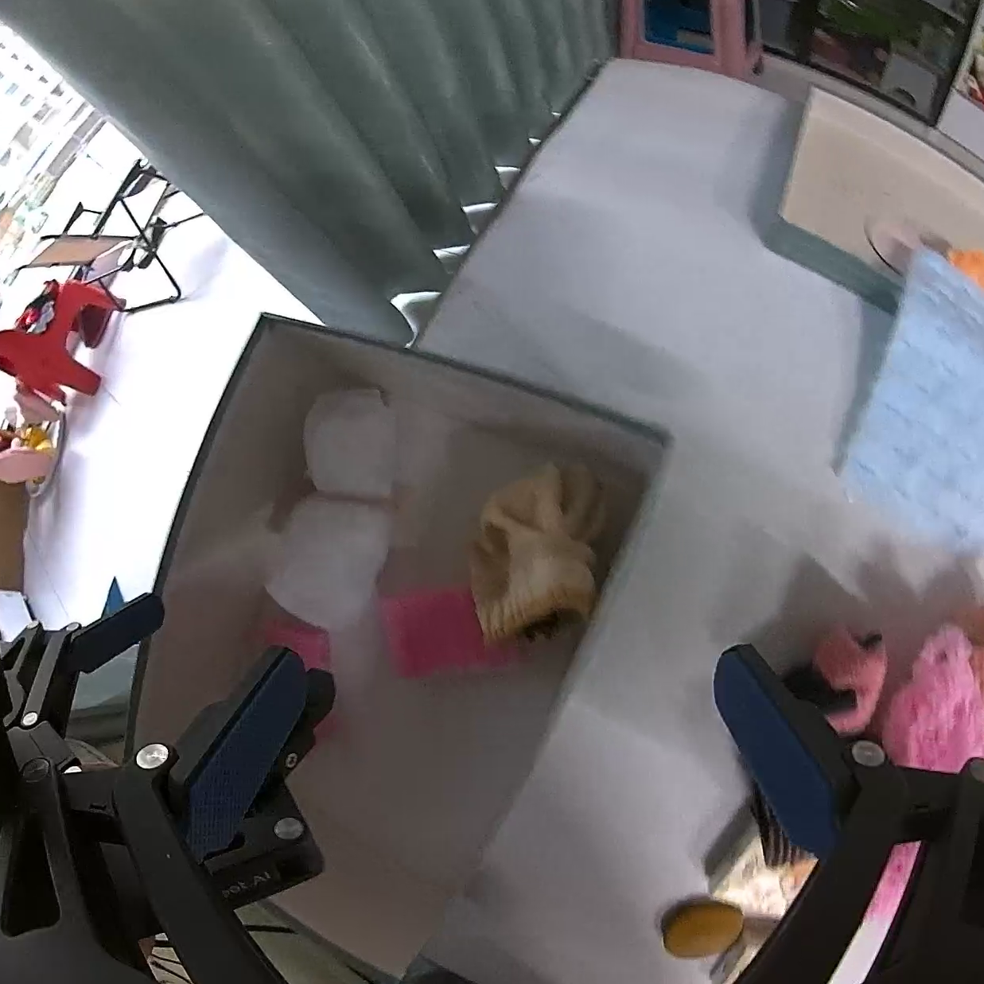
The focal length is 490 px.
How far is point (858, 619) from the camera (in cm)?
21.3
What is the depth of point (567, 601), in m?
0.19
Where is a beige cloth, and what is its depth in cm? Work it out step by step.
Pixel: (531, 558)
Edges: (520, 480), (556, 617)
Size in the image = sqrt((556 - 520)^2 + (617 - 480)^2) = 142 px
Actual size: about 6.3 cm
Depth = focal length * actual size / size in the image = 490 * 6.3 / 142 = 21.7 cm
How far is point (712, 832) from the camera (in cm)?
21.1
